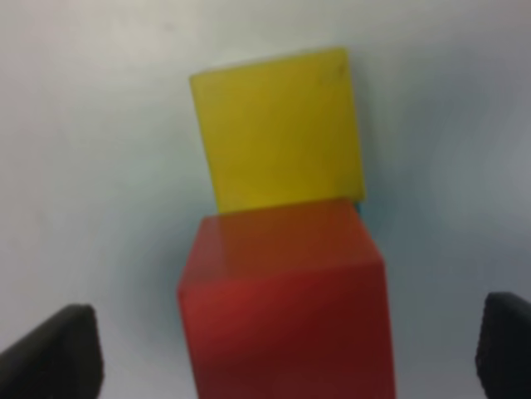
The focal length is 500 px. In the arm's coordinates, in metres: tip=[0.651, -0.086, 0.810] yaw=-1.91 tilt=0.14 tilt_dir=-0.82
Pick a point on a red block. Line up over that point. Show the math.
Red block: pixel (286, 299)
Spot straight below the gripper: (283, 331)
Error right in the picture: about -0.001 m
Error up in the picture: about 0.015 m
Picture right, in the arm's axes = (cos(yaw), sin(yaw)) = (cos(-1.91), sin(-1.91)) = (-0.333, -0.943)
Picture up, in the arm's axes = (-sin(yaw), cos(yaw)) = (0.943, -0.333)
Move = error right * picture right + error up * picture up = -0.001 * (-0.333, -0.943) + 0.015 * (0.943, -0.333) = (0.014, -0.004) m
New position = tip + move = (0.651, -0.086) + (0.014, -0.004) = (0.665, -0.090) m
Distance to move = sqrt(0.014^2 + (-0.004)^2) = 0.015 m
Lined up to begin with (within 0.02 m)? 0.015 < 0.02, so yes
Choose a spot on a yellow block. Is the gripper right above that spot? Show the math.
Yellow block: pixel (278, 129)
Spot straight below the gripper: (283, 331)
Error right in the picture: about 0.001 m
Error up in the picture: about 0.045 m
Picture right, in the arm's axes = (cos(yaw), sin(yaw)) = (cos(-1.91), sin(-1.91)) = (-0.333, -0.943)
Picture up, in the arm's axes = (-sin(yaw), cos(yaw)) = (0.943, -0.333)
Move = error right * picture right + error up * picture up = 0.001 * (-0.333, -0.943) + 0.045 * (0.943, -0.333) = (0.042, -0.016) m
New position = tip + move = (0.651, -0.086) + (0.042, -0.016) = (0.693, -0.102) m
Distance to move = sqrt(0.042^2 + (-0.016)^2) = 0.045 m
Lined up (within 0.02 m)? 0.045 >= 0.02, so no
